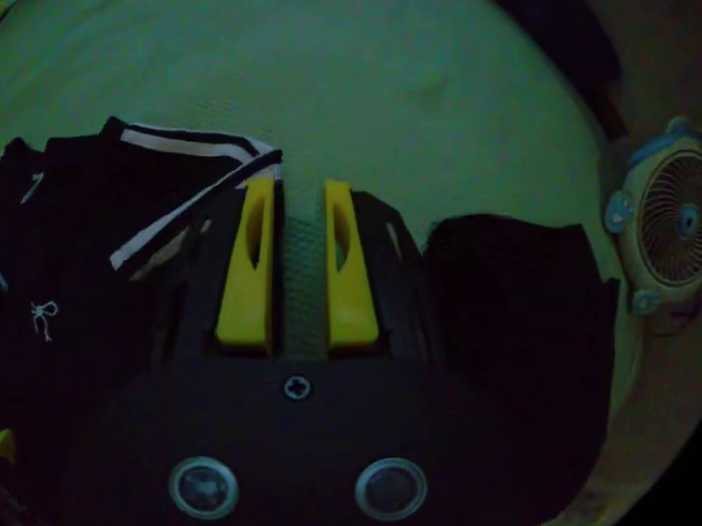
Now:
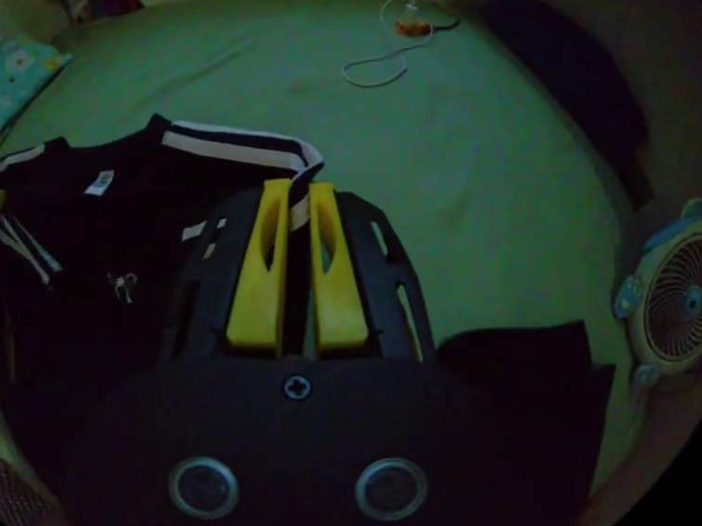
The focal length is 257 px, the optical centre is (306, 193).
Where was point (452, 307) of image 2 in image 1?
[441, 187]
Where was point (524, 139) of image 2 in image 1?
[497, 49]
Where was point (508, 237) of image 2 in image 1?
[491, 126]
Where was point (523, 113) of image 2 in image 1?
[494, 30]
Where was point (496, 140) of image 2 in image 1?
[468, 43]
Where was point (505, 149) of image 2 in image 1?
[478, 52]
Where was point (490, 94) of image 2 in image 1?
[460, 9]
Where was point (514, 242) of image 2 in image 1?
[498, 132]
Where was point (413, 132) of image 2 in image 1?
[380, 24]
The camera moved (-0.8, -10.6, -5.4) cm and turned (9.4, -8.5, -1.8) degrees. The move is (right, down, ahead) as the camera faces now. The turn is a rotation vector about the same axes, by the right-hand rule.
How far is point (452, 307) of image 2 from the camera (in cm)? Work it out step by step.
Match in image 1: (441, 187)
Lens distortion: too large to triangulate
Depth ≈ 28.0 cm
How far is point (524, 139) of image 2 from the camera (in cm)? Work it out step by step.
Match in image 1: (497, 49)
Lens distortion: too large to triangulate
Depth ≈ 44.4 cm
